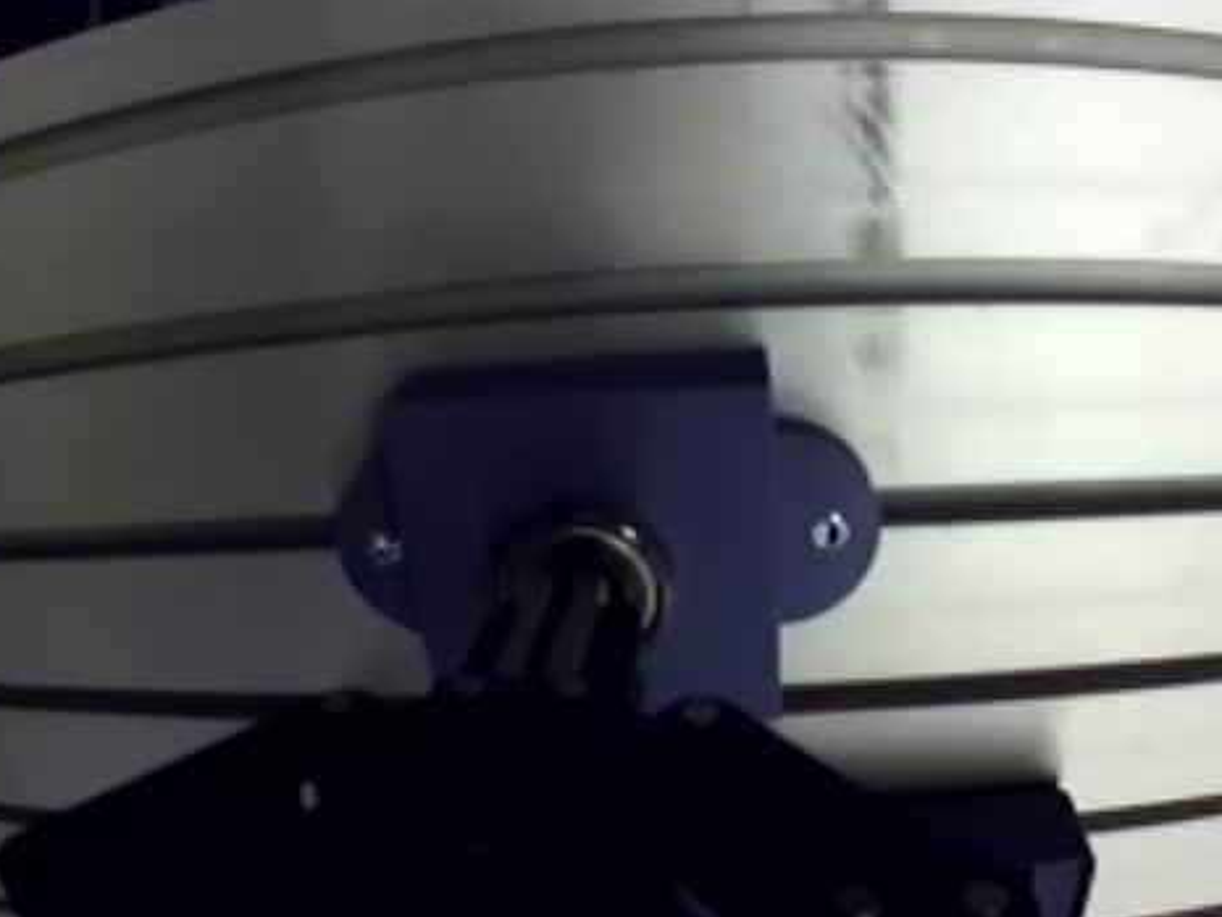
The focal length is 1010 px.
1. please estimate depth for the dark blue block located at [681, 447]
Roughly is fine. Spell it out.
One hundred eighty-nine millimetres.
